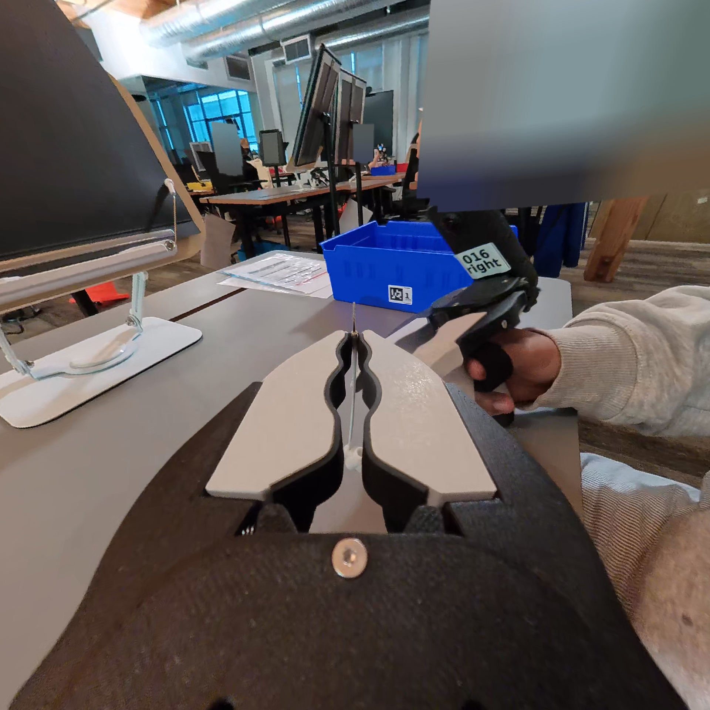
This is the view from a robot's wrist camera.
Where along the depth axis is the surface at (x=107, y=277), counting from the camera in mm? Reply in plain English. About 326 mm.
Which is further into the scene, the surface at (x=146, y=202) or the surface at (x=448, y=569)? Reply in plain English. The more distant is the surface at (x=146, y=202).
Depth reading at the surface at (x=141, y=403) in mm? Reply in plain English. Roughly 335 mm.
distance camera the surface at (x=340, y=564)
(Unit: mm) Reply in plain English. About 51 mm from the camera.
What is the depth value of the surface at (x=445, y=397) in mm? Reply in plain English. 89 mm or so.
